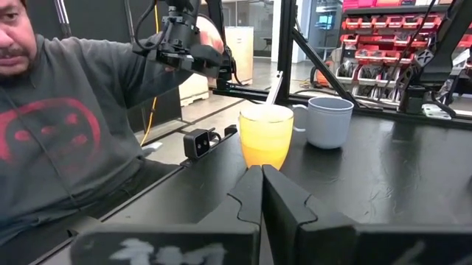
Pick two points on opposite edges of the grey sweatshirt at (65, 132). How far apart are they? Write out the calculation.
Actual span: about 50.3 cm
Endpoints: (9, 238), (114, 42)
Apparent span = sqrt((114 - 9)^2 + (238 - 42)^2) = 222 px
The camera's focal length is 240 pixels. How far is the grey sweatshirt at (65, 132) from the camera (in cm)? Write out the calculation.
Distance from the camera = focal length * actual span / apparent span = 240 * 50.3 / 222 = 54.4 cm
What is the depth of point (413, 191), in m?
0.358
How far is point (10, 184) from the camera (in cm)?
46.8
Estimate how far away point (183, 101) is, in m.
3.427
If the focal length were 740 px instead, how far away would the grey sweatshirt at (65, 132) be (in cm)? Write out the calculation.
Distance from the camera = focal length * actual span / apparent span = 740 * 50.3 / 222 = 167.7 cm
